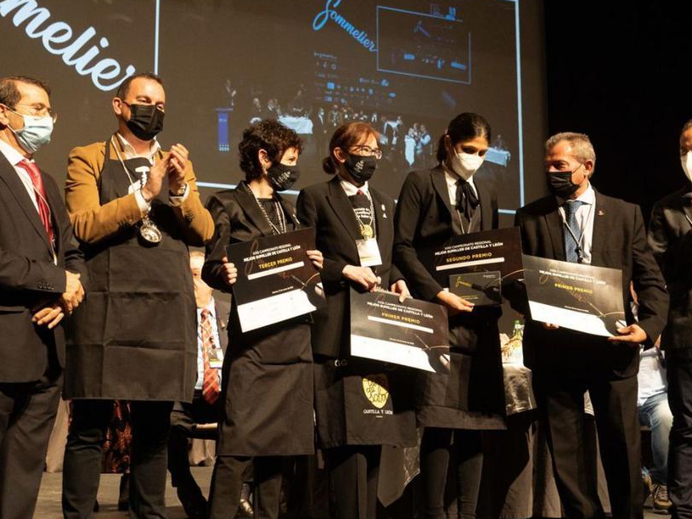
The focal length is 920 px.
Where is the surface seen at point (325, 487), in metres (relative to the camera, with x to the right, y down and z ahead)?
(-0.09, 0.95, 3.83)

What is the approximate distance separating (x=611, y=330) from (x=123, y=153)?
66.7 inches

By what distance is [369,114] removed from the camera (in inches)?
253

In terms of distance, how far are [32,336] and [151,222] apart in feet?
1.67

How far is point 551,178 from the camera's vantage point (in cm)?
328

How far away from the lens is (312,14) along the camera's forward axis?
6.37 metres

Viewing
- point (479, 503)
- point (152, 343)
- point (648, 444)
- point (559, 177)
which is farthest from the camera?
point (648, 444)

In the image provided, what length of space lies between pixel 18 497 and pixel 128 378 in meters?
0.43

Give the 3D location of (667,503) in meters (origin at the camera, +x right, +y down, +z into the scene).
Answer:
(1.57, 1.19, 4.60)

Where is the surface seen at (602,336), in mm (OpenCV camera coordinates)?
(850, 256, 3107)

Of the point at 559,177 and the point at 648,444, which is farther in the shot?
the point at 648,444

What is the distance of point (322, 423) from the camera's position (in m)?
2.90

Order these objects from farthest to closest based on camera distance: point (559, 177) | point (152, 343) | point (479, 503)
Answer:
1. point (479, 503)
2. point (559, 177)
3. point (152, 343)

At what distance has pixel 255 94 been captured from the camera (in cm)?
614

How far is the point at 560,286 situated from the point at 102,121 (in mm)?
3643

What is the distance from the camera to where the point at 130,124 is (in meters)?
2.80

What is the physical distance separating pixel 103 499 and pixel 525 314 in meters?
2.63

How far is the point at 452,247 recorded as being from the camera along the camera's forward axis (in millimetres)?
3119

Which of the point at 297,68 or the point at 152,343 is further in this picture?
the point at 297,68

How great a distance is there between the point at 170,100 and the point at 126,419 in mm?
2367

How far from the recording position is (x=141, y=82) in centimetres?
282

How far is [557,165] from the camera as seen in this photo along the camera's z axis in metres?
3.27

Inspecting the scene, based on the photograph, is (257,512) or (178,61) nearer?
(257,512)
